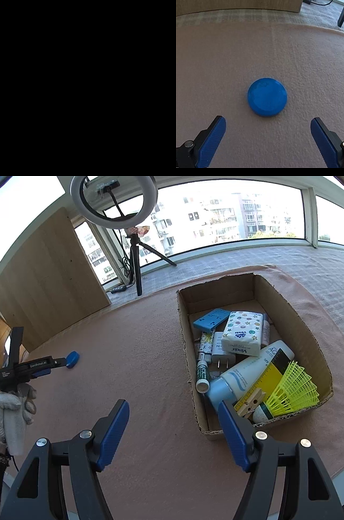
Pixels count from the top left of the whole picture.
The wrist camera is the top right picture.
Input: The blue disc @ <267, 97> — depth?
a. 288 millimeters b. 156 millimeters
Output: b.
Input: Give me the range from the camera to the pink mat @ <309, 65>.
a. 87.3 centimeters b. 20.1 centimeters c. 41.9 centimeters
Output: b.
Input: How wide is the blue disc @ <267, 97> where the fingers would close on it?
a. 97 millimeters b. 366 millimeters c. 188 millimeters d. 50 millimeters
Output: d.
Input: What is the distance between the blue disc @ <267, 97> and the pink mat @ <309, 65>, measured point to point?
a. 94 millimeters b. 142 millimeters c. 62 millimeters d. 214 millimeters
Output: a.
